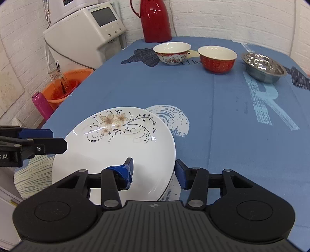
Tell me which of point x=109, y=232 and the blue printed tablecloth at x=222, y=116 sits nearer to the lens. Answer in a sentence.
Comparing point x=109, y=232 and the blue printed tablecloth at x=222, y=116, the smaller distance from the camera belongs to point x=109, y=232.

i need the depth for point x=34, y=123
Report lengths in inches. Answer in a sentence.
Seen from the camera, point x=34, y=123 lies at a depth of 28.2 inches.

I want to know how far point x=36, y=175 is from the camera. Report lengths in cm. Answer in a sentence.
Point x=36, y=175 lies at roughly 21.9 centimeters from the camera.

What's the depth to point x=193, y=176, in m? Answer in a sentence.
From the viewpoint of this photo, point x=193, y=176 is 0.094 meters away.

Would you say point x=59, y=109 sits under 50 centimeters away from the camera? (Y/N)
Y

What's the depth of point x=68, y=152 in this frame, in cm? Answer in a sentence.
The distance between the lens and point x=68, y=152 is 18.2 centimeters.

